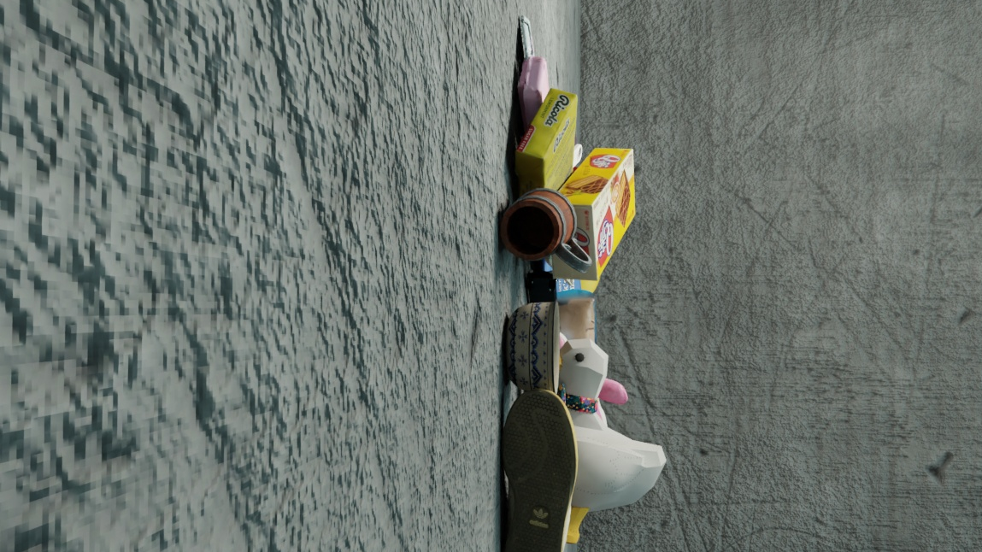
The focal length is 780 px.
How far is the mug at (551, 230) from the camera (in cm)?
90.6
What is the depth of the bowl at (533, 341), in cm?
94.1
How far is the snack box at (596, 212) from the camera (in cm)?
108.5
